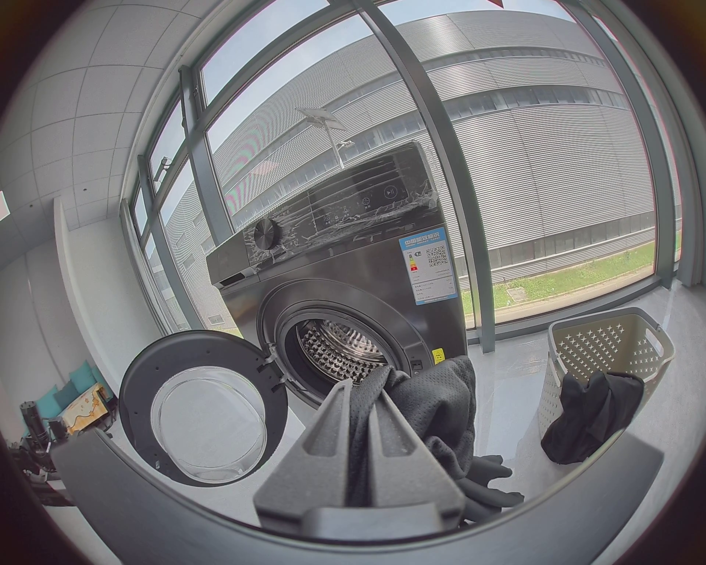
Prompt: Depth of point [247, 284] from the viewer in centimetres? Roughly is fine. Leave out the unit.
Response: 42

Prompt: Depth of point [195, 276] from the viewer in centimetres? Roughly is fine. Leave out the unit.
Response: 174

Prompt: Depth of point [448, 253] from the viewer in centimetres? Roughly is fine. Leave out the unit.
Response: 25

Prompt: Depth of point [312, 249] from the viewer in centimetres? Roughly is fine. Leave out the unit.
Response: 32

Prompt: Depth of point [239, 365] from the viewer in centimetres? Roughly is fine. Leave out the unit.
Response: 42

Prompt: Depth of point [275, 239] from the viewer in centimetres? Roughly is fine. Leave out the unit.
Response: 33

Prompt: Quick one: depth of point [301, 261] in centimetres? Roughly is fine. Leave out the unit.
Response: 34

